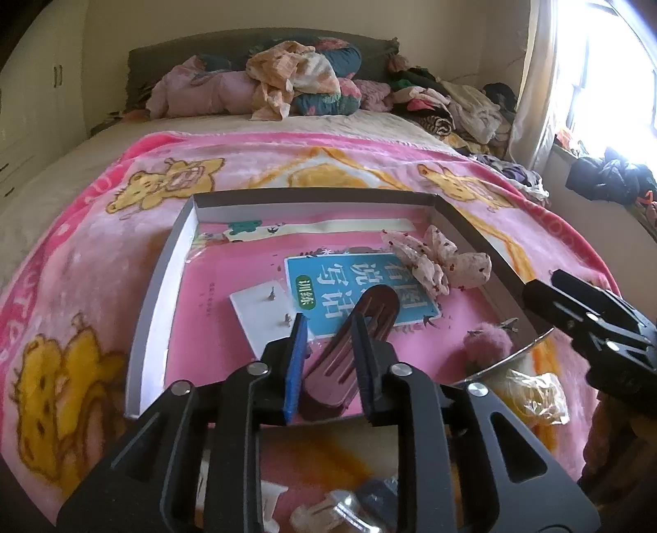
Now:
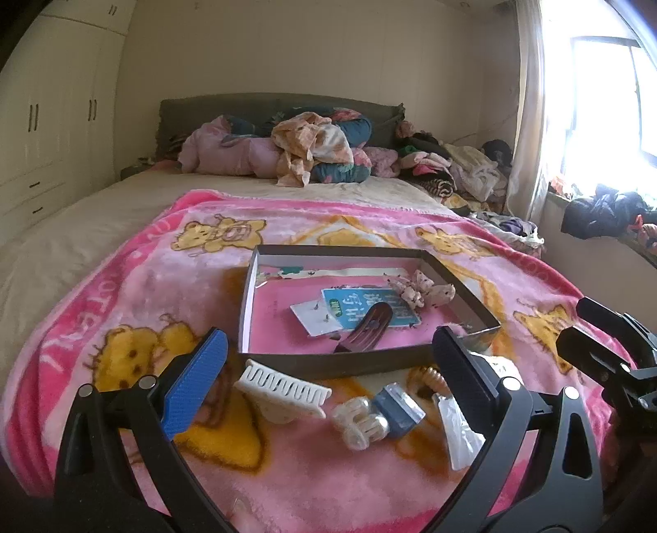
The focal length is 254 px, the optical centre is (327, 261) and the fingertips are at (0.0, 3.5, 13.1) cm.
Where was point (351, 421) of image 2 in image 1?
out of view
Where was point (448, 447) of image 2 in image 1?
out of view
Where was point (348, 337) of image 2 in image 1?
[323, 357]
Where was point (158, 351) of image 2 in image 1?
[59, 383]
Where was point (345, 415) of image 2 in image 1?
[314, 527]
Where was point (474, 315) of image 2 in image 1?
[518, 310]
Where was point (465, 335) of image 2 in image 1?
[514, 348]
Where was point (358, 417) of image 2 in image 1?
[337, 530]
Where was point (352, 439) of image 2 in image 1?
out of view
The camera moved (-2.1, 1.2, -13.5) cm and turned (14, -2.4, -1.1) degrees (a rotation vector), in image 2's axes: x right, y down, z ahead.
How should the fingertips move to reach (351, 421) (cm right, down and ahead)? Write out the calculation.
Same point in image 1: out of view, so can't triangulate
Depth ≈ 16.0 cm
Right of the camera ≈ 1.7 cm
Down from the camera ≈ 11.9 cm
Offset = (right, down, depth) − fingertips = (1.7, 11.9, 16.0) − (0.0, 3.5, 13.1) = (1.7, 8.4, 2.9) cm
Between the fingers? no
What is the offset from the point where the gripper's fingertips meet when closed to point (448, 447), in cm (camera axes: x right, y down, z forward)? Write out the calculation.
Same point in image 1: out of view, so can't triangulate
Depth ≈ 14.7 cm
Right of the camera ≈ 9.9 cm
Down from the camera ≈ 15.3 cm
Offset = (right, down, depth) − fingertips = (9.9, 15.3, 14.7) − (0.0, 3.5, 13.1) = (9.9, 11.8, 1.6) cm
Between the fingers? no
